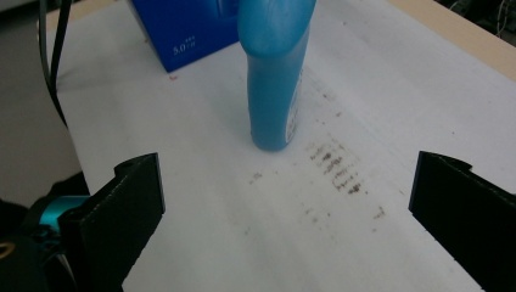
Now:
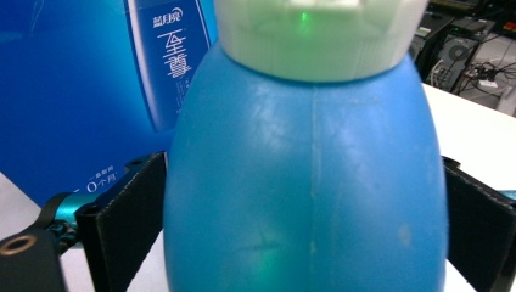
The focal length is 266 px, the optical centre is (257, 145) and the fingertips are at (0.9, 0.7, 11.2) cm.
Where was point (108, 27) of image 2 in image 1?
out of view
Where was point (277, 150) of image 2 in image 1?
[267, 3]
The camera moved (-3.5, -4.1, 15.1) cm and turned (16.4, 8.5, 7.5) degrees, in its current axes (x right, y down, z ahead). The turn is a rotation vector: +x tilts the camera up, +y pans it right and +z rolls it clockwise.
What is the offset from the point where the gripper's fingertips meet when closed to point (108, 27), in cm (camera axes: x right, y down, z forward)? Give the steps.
Match in image 1: out of view, so can't triangulate
Estimated depth ≈ 15.2 cm
Right of the camera ≈ -8.6 cm
Down from the camera ≈ -6.9 cm
Offset = (right, down, depth) - fingertips = (-8.6, -6.9, 15.2) - (0.9, 0.7, 11.2) = (-9.5, -7.6, 4.0) cm
Between the fingers? no
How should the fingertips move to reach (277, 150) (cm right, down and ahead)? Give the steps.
Match in image 1: (267, 3)
Lens distortion: small
Without the rotation = (267, 3) rotated by (-16.4, -8.5, -7.5) degrees = (216, 91)
Disparity in x = 216 - 277 = -61 px
Pixels from centre = 216 - 257 = -41 px
Depth = (focal length × move right - pixels from centre × move ahead) / disparity = (266 × (-3.5) - (-41) × 15.1) / (-61) = (-931 - (-619.1)) / (-61) = -311.9 / (-61) = 5.1 cm
Right of the camera = (x - centre x) × depth / focal length = (277 - 257) × 5.1 / 266 = 0.4 cm
Down from the camera = (y - centre y) × depth / focal length = (150 - 145) × 5.1 / 266 = 0.1 cm
Offset = (right, down, depth) - fingertips = (0.4, 0.1, 5.1) - (0.9, 0.7, 11.2) = (-0.5, -0.6, -6.1) cm
Between the fingers? no
